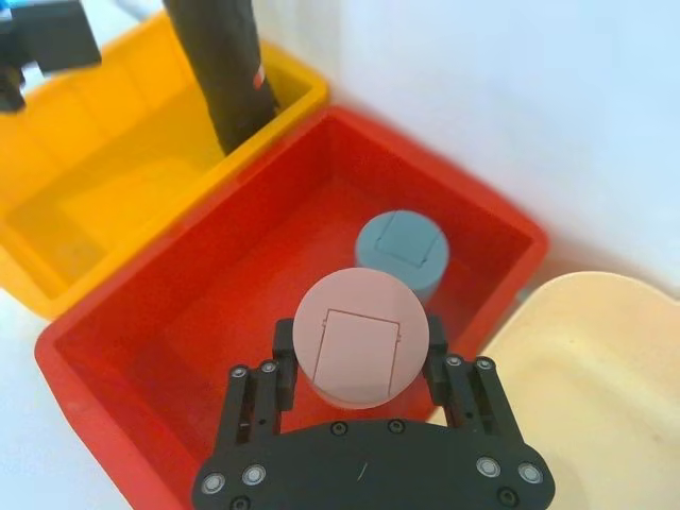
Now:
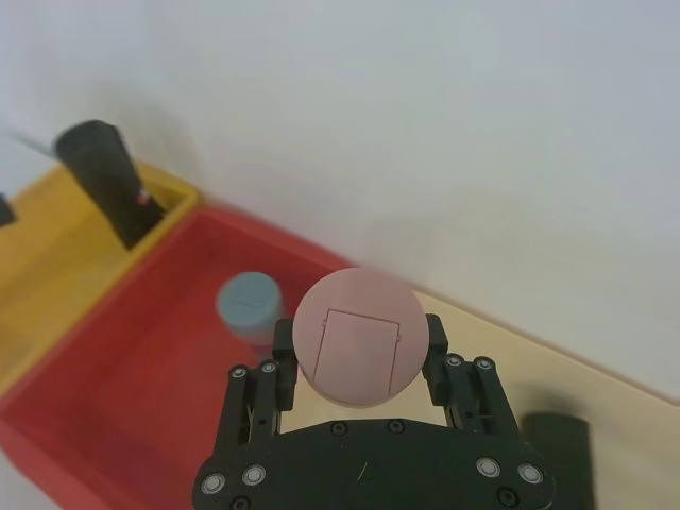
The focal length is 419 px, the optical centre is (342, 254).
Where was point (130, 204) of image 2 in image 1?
[238, 86]
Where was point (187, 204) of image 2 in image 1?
[310, 100]
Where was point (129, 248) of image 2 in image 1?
[227, 150]
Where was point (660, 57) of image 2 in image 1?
out of view
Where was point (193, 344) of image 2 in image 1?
[294, 288]
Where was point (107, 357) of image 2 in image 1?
[188, 286]
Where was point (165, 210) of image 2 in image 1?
[279, 105]
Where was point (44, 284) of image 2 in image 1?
[119, 176]
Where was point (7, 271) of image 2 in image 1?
[79, 153]
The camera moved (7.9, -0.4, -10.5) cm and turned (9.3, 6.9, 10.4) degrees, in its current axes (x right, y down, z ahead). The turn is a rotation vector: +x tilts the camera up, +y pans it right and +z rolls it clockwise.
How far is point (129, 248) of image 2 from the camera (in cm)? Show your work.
Same point in image 1: (227, 150)
Lens distortion: small
Corrected for the turn = (227, 150) rotated by (-9.3, -6.9, -10.4) degrees = (163, 244)
Disparity in x = 163 − 129 = 34 px
Pixels from centre = 163 − 342 = -179 px
Depth = (focal length × move right − pixels from centre × move ahead) / disparity = (419 × 7.9 − (-179) × (-10.5)) / 34 = (3310.1 − 1879.5) / 34 = 1430.6 / 34 = 42.1 cm
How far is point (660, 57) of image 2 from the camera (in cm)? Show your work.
Same point in image 1: out of view, so can't triangulate
Estimated depth ≈ 15.3 cm
